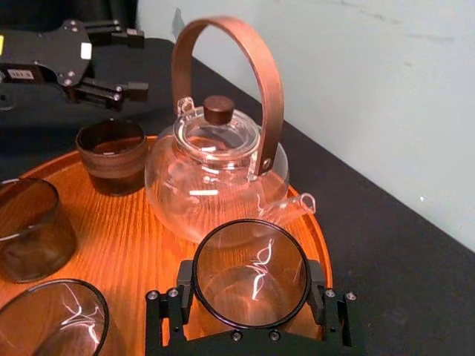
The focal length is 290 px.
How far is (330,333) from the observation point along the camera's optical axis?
0.470 feet

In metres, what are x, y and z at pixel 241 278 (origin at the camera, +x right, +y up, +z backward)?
(0.002, -0.067, -0.203)

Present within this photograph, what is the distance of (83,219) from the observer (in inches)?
11.51

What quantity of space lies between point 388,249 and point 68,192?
0.346 meters

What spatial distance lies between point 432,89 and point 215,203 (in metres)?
0.250

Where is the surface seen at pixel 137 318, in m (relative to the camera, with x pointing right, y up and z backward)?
(-0.079, -0.105, -0.224)

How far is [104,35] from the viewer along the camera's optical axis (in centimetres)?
30.4

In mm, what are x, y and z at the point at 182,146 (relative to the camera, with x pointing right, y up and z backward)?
(-48, 30, -247)

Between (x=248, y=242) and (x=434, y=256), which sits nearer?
(x=248, y=242)

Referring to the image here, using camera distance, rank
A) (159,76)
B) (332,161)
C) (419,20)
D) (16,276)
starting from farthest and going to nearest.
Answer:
1. (159,76)
2. (332,161)
3. (419,20)
4. (16,276)

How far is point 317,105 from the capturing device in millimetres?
425

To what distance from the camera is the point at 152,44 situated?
2.382 ft

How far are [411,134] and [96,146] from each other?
0.353 meters

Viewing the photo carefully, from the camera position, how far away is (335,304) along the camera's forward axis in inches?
5.99

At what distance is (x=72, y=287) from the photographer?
0.604 ft

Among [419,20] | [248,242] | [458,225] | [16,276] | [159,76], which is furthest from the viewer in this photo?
[159,76]

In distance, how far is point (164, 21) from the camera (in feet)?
2.487

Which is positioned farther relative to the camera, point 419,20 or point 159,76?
point 159,76

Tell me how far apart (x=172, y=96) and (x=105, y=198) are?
10.58 inches

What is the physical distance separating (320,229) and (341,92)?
19.0 cm

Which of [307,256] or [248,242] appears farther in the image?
[307,256]

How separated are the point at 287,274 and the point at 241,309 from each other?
37 millimetres

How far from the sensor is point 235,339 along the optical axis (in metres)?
0.126
